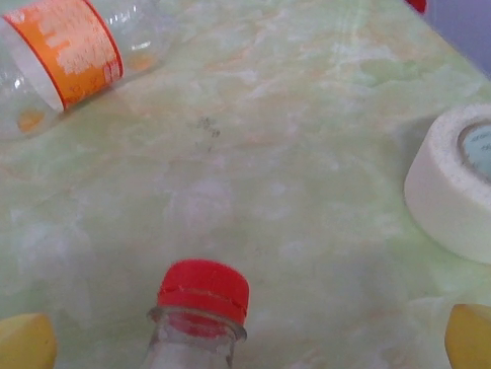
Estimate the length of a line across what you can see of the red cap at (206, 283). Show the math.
Physical size: about 1.5 cm
Edges: (200, 310), (212, 261)
Size in pixels = sqrt((212 - 200)^2 + (310 - 261)^2) = 50 px
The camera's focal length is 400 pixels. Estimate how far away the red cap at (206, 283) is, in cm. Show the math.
Depth = focal length * physical size / size in pixels = 400 * 1.5 / 50 = 12.0 cm
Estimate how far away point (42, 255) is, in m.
0.179
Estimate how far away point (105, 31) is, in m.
0.215
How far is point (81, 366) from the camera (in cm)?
14.9
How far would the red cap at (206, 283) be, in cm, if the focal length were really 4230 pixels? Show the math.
Depth = focal length * physical size / size in pixels = 4230 * 1.5 / 50 = 126.9 cm
